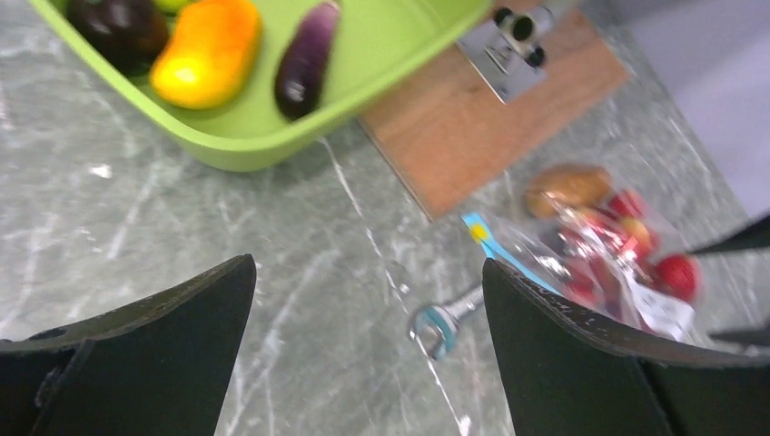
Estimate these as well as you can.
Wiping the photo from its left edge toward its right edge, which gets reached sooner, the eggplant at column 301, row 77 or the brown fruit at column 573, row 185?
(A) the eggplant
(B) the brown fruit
(A)
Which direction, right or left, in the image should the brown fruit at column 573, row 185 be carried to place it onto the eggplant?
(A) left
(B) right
(A)
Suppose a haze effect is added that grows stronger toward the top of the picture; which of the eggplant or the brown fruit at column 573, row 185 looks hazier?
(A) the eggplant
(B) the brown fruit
(A)
